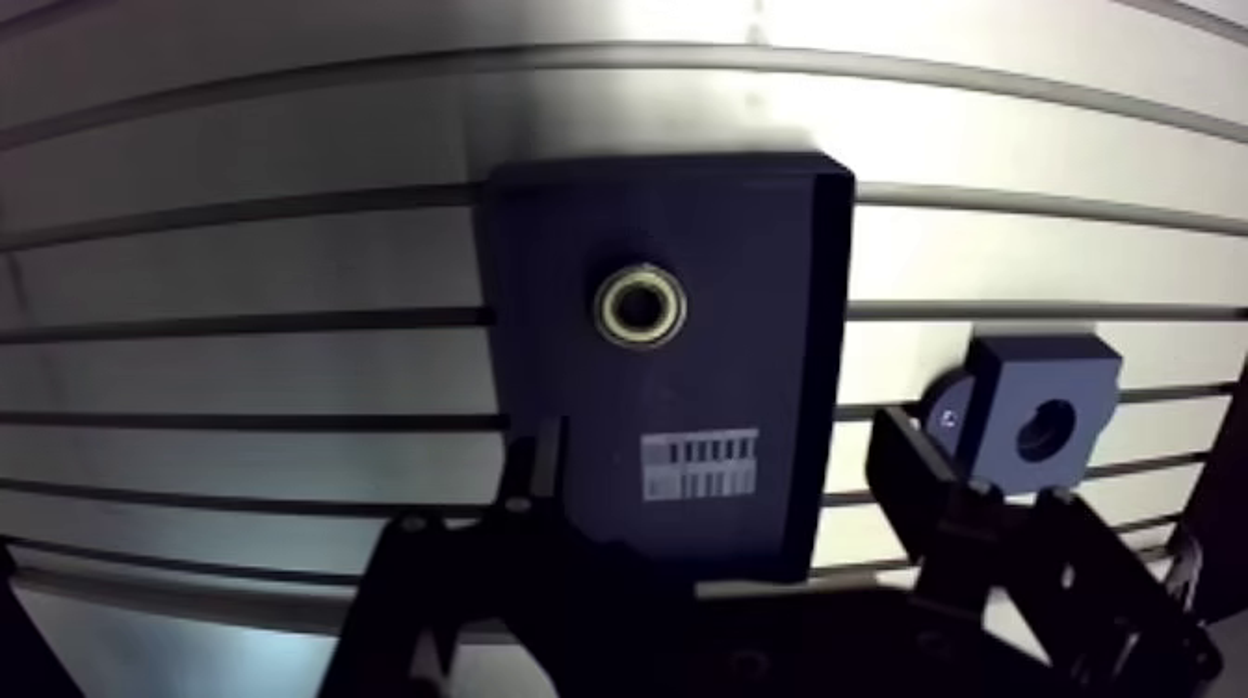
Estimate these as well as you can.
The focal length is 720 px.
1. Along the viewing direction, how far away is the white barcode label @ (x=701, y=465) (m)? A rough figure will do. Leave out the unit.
0.31
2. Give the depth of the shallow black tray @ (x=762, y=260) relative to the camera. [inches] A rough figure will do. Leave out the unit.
10
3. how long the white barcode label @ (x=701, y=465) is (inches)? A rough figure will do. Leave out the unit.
2
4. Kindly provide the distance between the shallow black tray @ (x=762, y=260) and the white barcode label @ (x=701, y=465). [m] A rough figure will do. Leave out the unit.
0.10
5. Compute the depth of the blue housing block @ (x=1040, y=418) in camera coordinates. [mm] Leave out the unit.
299
